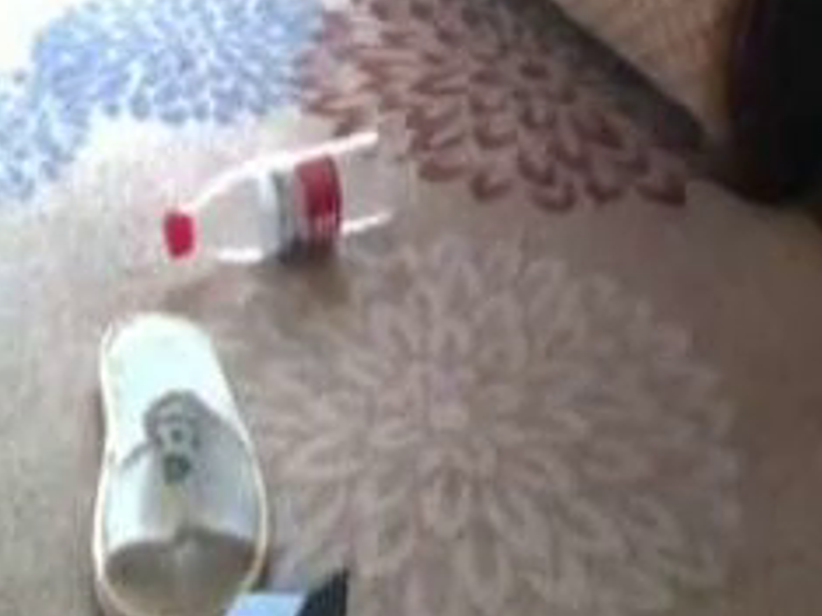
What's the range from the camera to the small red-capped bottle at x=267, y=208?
Somewhere near 38.2 inches.
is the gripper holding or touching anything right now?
it doesn't look like it's holding anything.
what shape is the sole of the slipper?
it's a long oval with rounded ends that narrows a little in the middle.
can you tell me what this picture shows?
a clear plastic bottle with a red cap lies on a floral-patterned carpet near a white slipper, with a bit of what looks like the gripper at the bottom edge.
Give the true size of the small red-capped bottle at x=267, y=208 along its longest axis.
I'd put the small red-capped bottle at x=267, y=208 at 8.1 inches.
